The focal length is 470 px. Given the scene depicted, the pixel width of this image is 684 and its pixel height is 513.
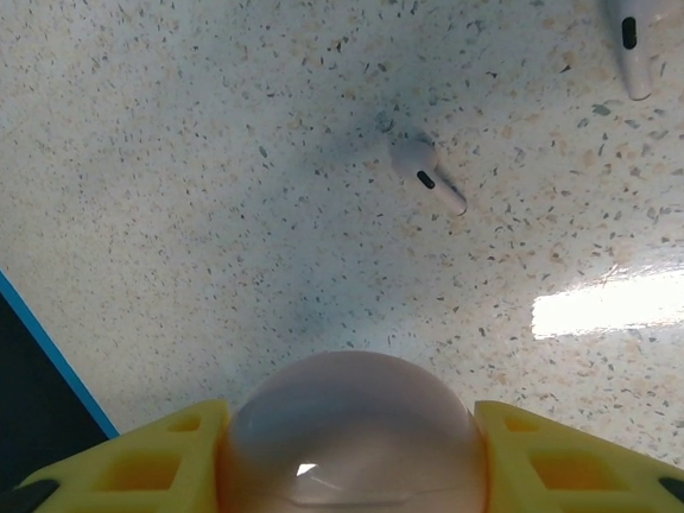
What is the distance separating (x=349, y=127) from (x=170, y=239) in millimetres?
152

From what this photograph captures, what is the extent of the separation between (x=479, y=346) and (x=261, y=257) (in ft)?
0.387

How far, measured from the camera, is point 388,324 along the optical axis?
22.1cm

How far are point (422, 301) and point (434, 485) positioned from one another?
5.28 inches

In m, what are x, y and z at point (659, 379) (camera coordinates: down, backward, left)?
(0.044, -0.164, -0.114)

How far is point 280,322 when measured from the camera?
0.263m

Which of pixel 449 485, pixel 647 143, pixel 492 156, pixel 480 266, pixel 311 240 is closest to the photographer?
pixel 449 485

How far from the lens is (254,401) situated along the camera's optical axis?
0.261 feet

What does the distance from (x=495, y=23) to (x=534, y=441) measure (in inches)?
4.82

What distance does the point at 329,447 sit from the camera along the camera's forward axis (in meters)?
0.072

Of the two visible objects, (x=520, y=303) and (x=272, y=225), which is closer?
(x=520, y=303)

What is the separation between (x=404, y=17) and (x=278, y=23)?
5.3 cm

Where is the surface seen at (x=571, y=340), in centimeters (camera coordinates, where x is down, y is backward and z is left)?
(3.2, -17.5, -8.7)

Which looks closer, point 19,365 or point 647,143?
point 647,143

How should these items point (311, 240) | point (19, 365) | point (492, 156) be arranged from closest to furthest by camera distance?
point (492, 156)
point (311, 240)
point (19, 365)

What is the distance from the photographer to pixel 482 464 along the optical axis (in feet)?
0.269

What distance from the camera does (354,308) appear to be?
228 mm

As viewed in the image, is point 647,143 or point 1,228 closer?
point 647,143

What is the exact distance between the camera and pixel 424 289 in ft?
0.656

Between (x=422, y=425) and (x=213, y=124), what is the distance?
0.188 meters

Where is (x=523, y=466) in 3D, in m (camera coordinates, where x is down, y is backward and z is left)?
(0.030, -0.066, -0.026)

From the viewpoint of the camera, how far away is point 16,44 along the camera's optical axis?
27.5 centimetres

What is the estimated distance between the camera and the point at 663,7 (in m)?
0.118
